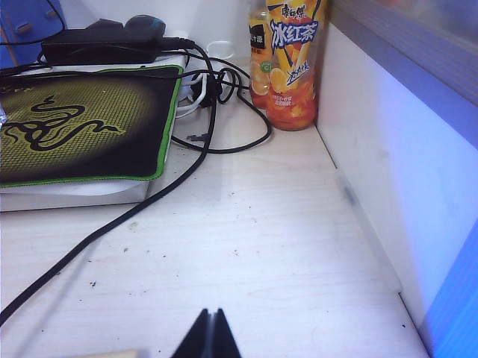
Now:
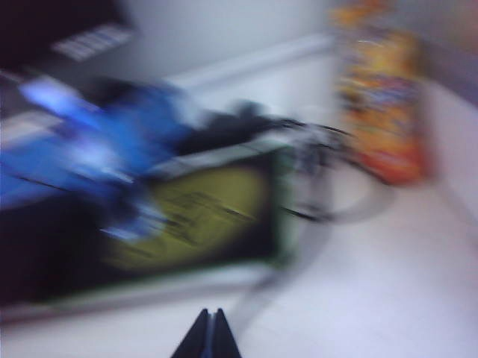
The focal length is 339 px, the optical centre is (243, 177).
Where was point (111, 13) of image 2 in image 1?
out of view
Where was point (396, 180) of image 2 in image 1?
[277, 120]
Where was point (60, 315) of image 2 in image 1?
out of view
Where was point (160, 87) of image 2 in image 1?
out of view
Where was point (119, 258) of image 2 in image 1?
out of view
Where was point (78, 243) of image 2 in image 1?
out of view
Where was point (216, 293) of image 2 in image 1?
[71, 211]
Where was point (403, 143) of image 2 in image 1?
[289, 84]
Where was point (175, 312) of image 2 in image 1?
[16, 228]
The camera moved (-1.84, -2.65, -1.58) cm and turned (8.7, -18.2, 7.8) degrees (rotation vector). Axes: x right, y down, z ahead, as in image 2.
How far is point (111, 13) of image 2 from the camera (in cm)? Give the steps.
Match in image 1: out of view, so can't triangulate
Depth ≈ 56.6 cm
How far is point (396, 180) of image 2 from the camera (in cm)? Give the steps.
Match in image 1: (277, 120)
Lens distortion: small
Without the rotation = (277, 120) rotated by (-8.7, 18.2, -7.8) degrees = (386, 158)
Disparity in y = 158 - 180 = -22 px
Pixels from centre = 158 - 177 = -19 px
Depth = (focal length * move down - pixels from centre * move ahead) / disparity = (339 * (-2.65) - (-19) * (-1.58)) / (-22) = (-898.35 - 30.02) / (-22) = -928.37 / (-22) = 42.2 cm
